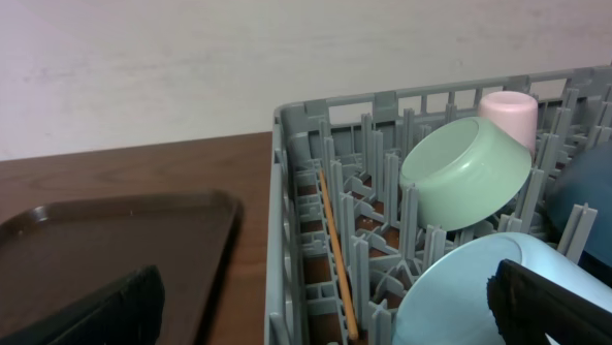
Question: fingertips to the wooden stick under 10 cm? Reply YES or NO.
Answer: NO

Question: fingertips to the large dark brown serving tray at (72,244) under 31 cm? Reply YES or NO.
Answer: NO

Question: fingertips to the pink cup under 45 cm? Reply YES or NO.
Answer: YES

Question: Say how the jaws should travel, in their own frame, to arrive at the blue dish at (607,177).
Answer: right: 21.3 cm, down: 3.7 cm, forward: 15.3 cm

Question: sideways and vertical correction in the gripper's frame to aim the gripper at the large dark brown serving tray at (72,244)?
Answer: left: 30.6 cm, down: 18.1 cm

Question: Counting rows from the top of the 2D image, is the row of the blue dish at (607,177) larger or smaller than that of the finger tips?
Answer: smaller

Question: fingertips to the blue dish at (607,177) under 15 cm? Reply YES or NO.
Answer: NO

